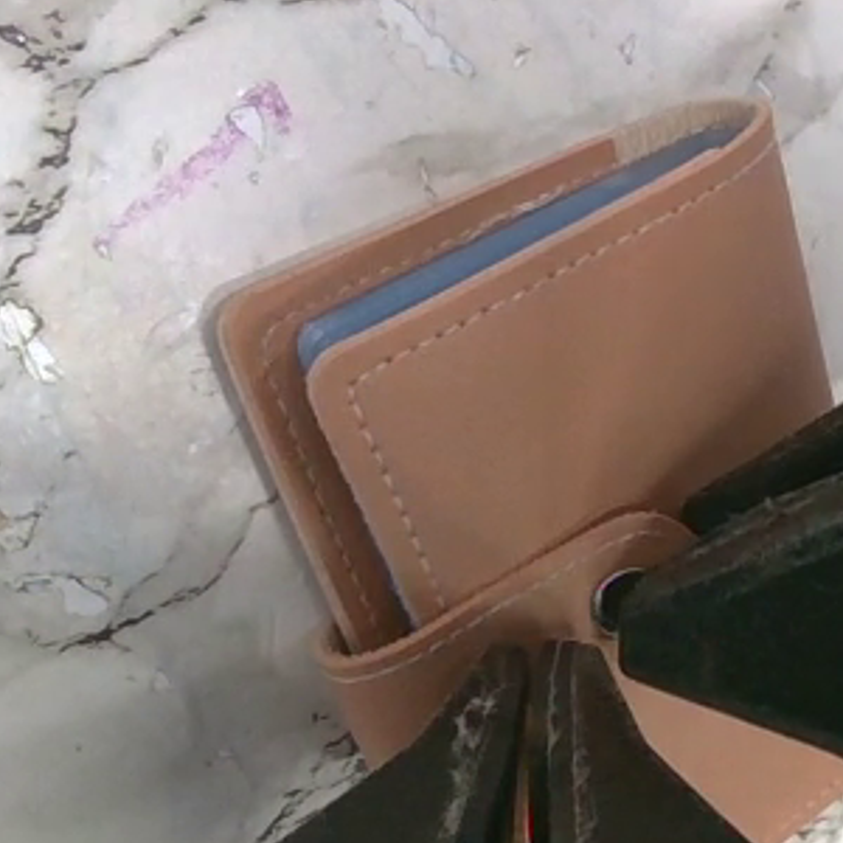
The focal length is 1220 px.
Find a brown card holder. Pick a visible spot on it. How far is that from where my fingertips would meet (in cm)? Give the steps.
Where the fingertips would meet: pixel (542, 669), depth ≈ 14.9 cm
Brown card holder: pixel (487, 445), depth ≈ 14.1 cm
Forward = object depth - fingertip depth = 14.1 - 14.9 = -0.8 cm
Right of the fingertips ≈ -0.6 cm
Down from the fingertips ≈ -2.7 cm
Distance = √(forward² + right² + down²) = √((-0.8)² + (-0.6)² + (-2.7)²) = 2.9 cm
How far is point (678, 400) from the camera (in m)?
0.156
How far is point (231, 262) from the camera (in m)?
0.134
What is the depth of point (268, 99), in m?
0.132
